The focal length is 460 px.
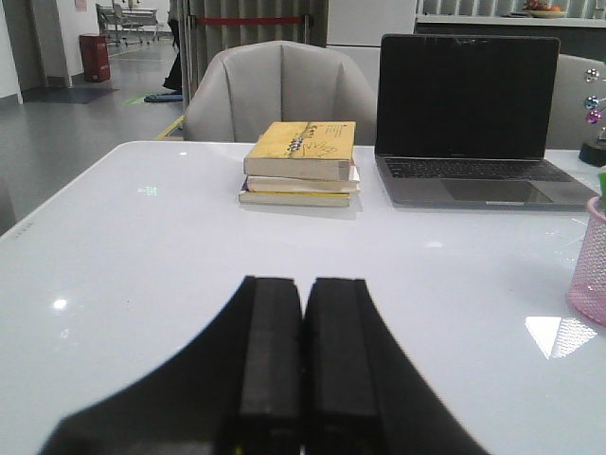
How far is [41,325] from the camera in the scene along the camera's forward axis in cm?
39.7

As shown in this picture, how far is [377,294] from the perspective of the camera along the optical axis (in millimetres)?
449

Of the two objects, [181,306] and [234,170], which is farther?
[234,170]

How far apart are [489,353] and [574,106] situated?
0.917 m

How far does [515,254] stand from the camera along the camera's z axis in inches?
20.73

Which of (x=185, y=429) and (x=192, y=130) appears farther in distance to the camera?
(x=192, y=130)

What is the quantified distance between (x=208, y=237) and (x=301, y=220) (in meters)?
0.122

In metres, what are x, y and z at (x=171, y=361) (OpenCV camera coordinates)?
(-0.022, 0.026, 0.078)

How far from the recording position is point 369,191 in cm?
69.9

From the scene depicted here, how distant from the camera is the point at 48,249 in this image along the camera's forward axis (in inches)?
20.30

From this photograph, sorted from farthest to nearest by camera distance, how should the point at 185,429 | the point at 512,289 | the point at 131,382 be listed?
the point at 512,289, the point at 131,382, the point at 185,429

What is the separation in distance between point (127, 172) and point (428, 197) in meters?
0.471

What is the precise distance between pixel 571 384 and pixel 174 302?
33.0 centimetres

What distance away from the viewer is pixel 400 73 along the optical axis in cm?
79.5

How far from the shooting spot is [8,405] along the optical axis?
1.044 feet

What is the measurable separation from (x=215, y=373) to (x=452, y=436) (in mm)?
37

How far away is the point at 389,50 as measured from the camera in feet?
2.579

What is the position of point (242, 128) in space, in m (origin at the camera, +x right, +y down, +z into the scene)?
(-0.151, -0.193, 1.150)

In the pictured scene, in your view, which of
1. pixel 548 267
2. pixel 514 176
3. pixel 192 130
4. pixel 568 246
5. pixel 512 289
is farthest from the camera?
pixel 192 130

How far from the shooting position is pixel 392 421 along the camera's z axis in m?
0.068

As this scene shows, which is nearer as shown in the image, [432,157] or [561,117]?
[432,157]

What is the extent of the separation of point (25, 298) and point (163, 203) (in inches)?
9.20

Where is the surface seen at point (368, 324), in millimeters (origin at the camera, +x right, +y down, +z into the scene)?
(13, 24, 95)
